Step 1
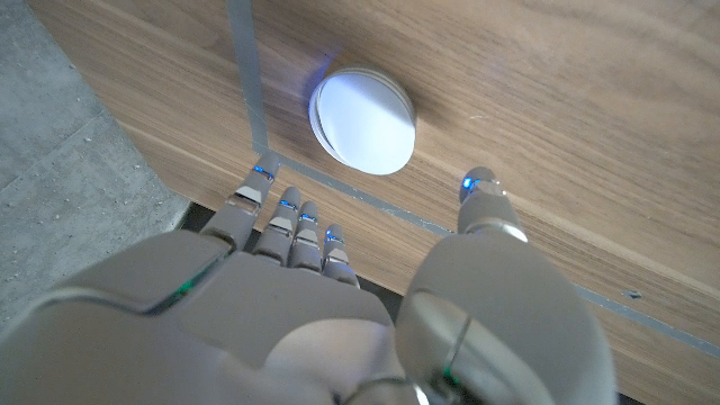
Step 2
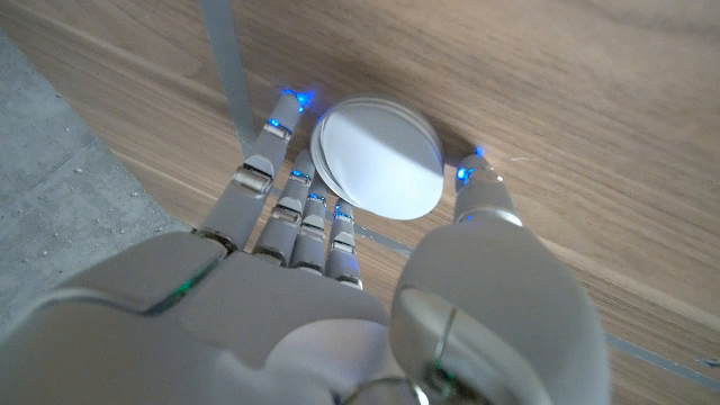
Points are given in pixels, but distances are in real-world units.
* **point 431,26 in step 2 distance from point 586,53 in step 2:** 52 mm
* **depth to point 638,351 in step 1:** 346 mm
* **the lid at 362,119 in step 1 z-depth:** 182 mm
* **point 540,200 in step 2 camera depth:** 131 mm
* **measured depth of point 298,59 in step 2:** 131 mm
